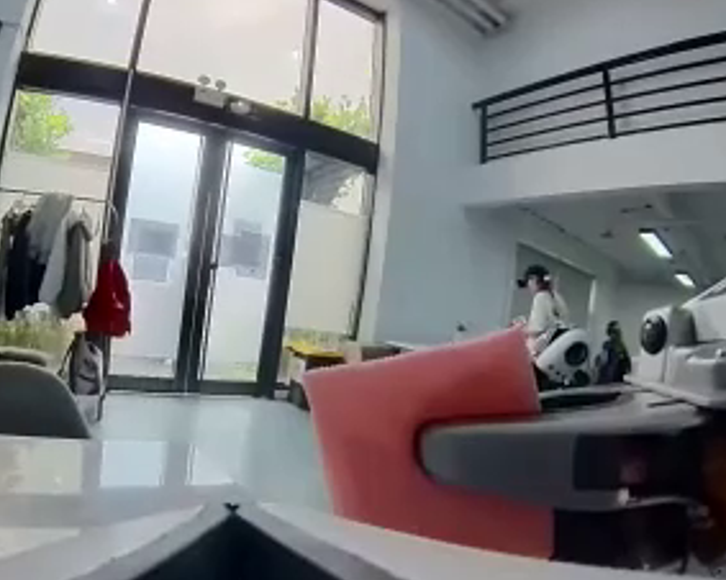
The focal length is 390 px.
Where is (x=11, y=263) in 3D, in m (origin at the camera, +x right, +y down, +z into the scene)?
(-2.215, -0.219, 1.807)

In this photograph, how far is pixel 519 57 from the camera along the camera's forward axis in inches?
181.05

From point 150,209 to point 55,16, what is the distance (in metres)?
1.986

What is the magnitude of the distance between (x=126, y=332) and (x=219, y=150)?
187.2 centimetres

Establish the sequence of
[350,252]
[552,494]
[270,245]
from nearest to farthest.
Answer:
[552,494], [270,245], [350,252]

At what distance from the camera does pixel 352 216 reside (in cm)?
413.4

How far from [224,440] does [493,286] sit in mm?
3824

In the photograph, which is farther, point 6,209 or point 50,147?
point 50,147

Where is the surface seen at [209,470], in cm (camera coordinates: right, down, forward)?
(-22.6, 28.7, 53.2)

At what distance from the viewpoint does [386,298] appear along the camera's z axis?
13.071 feet

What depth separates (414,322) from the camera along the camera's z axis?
4209 mm

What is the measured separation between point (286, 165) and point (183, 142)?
1.022m

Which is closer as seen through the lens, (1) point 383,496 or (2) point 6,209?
(1) point 383,496

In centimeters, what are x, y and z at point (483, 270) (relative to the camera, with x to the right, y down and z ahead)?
(146.3, -23.5, 492.4)

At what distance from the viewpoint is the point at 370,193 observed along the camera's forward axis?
4253 mm

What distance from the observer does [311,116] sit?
3.842 metres

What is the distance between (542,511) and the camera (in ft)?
0.474

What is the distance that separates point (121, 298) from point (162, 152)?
4.674ft

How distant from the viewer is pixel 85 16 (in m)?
2.411

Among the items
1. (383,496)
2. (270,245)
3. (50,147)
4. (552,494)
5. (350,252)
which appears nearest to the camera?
(552,494)

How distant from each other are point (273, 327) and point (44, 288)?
2058 mm

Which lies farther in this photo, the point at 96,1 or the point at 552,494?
the point at 96,1

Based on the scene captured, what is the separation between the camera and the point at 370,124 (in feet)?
14.190
